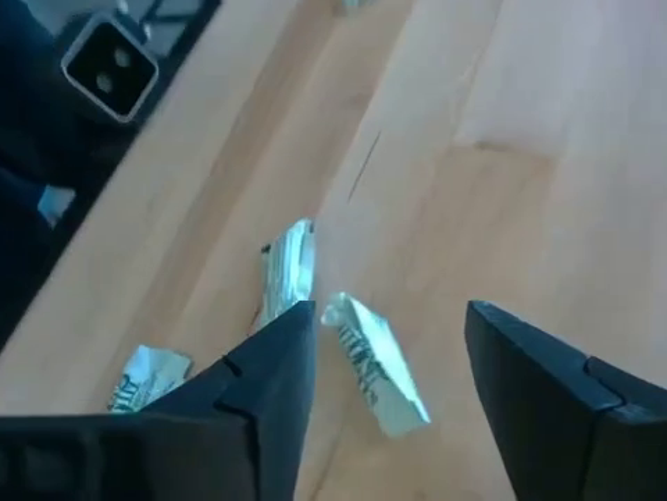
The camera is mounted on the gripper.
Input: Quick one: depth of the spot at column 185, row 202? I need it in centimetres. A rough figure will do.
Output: 23 cm
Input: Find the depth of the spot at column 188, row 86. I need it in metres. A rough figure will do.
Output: 0.28 m
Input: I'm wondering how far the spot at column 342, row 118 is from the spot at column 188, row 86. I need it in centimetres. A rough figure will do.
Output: 11 cm
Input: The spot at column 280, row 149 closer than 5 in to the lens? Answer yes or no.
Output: no
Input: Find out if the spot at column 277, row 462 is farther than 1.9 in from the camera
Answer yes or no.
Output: yes
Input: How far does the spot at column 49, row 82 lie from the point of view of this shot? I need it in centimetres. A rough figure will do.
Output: 24 cm
